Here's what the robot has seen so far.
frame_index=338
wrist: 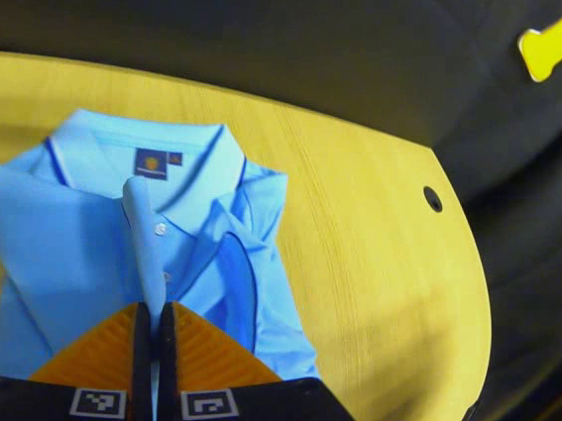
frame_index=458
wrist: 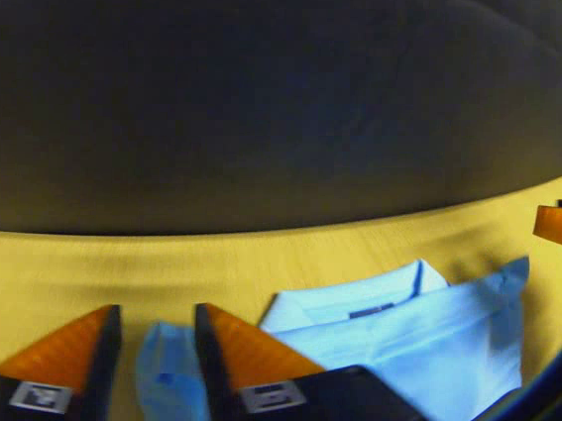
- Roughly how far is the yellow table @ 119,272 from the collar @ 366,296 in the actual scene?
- 0.218 meters
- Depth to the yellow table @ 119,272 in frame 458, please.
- 0.258 meters
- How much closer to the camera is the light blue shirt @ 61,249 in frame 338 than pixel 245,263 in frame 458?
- 0.127 meters
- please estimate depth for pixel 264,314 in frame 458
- 0.246 meters
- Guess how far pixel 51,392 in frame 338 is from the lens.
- 0.054 meters
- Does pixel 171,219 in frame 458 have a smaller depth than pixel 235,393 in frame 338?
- No
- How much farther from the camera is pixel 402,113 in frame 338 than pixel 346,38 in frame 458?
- 0.295 meters
